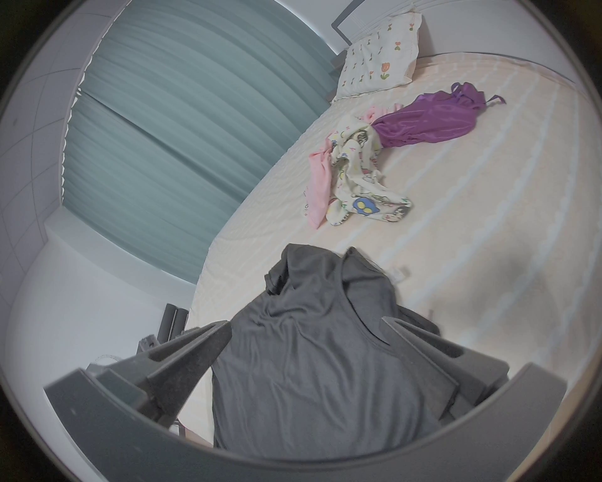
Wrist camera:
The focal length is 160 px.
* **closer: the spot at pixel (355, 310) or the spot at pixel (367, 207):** The spot at pixel (355, 310).
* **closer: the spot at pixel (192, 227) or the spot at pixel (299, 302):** The spot at pixel (299, 302).
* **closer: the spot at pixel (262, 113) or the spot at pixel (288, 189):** The spot at pixel (288, 189).
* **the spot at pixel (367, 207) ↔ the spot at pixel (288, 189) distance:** 17.7 in.
